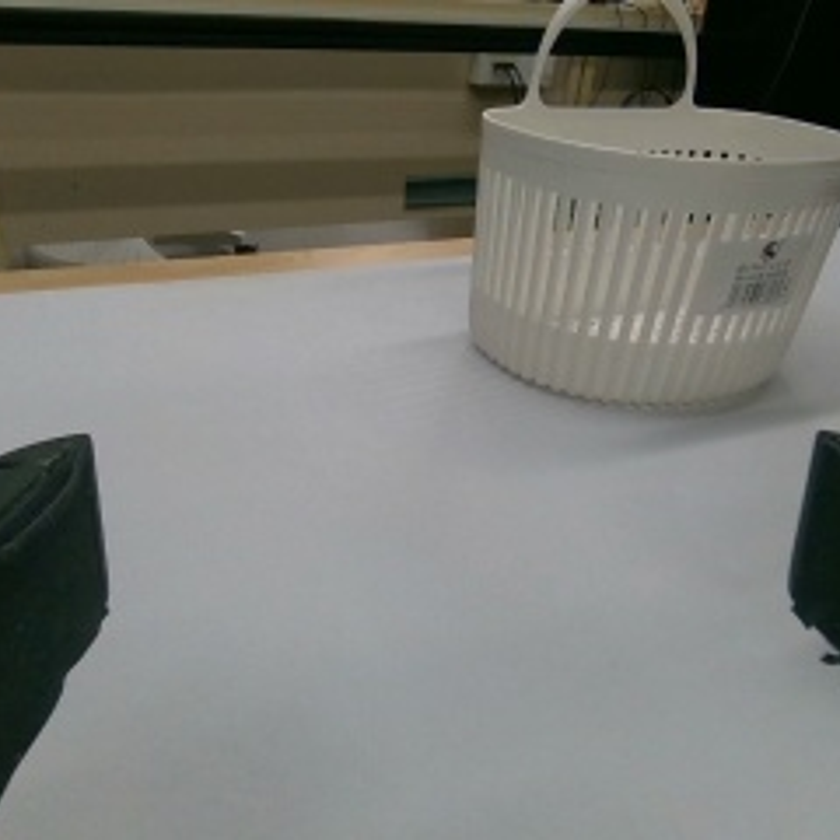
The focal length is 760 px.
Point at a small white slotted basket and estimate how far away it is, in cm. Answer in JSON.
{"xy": [659, 211], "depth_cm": 26.6}
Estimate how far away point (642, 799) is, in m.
0.161
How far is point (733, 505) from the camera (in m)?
0.256
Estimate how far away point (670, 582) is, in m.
0.221
